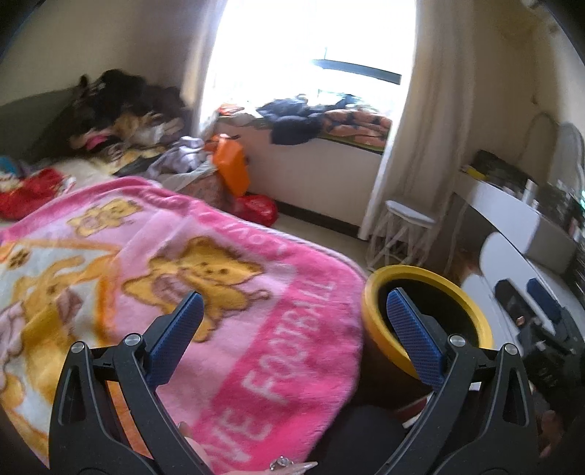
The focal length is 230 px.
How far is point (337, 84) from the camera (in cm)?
187.2
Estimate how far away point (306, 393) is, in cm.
20.1
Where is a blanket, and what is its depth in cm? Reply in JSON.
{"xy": [106, 258], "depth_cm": 29.8}
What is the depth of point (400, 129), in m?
1.073
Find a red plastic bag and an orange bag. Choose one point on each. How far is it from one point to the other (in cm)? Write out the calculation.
Red plastic bag: at (256, 208), depth ≈ 156.3 cm
Orange bag: at (228, 152), depth ≈ 144.8 cm
Difference in the image plane ≈ 43.2 cm
Depth difference = 156.3 − 144.8 = 11.5 cm
Total distance = √(difference in the image plane² + depth difference²) = √(43.2² + 11.5²) = 44.7 cm
